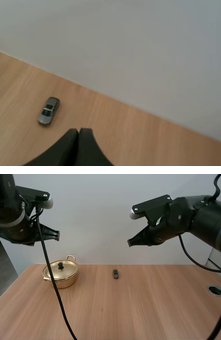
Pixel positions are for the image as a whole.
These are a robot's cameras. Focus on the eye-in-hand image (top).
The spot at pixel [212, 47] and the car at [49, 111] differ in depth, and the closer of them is the spot at pixel [212, 47].
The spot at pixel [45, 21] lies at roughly 37.7 cm from the camera.
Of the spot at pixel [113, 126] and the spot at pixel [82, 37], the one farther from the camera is the spot at pixel [113, 126].
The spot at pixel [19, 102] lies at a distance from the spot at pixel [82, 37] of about 19.6 cm.
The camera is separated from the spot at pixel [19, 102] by 42.0 cm.
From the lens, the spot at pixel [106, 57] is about 40.1 cm away.
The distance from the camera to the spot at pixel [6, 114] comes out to 39.6 cm.
